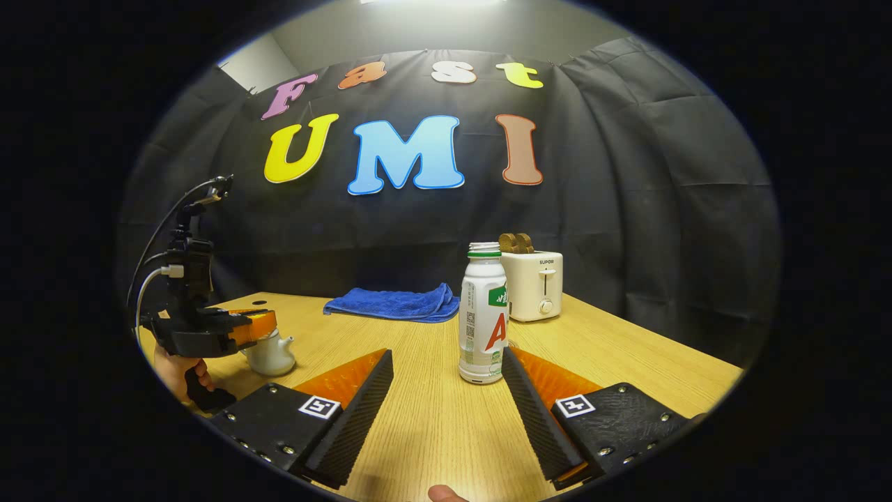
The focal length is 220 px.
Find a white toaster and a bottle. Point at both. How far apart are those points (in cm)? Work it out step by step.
White toaster: pixel (534, 269), depth ≈ 42.9 cm
Bottle: pixel (484, 283), depth ≈ 24.5 cm
Gap in the image plane ≈ 13.5 cm
Depth gap = 42.9 - 24.5 = 18.4 cm
Distance = √(gap in the image plane² + depth gap²) = √(13.5² + 18.4²) = 22.8 cm
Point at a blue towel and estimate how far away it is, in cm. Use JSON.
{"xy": [426, 307], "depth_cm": 50.3}
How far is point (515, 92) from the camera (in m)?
0.628
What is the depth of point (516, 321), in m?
0.466
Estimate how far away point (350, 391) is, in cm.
8.6
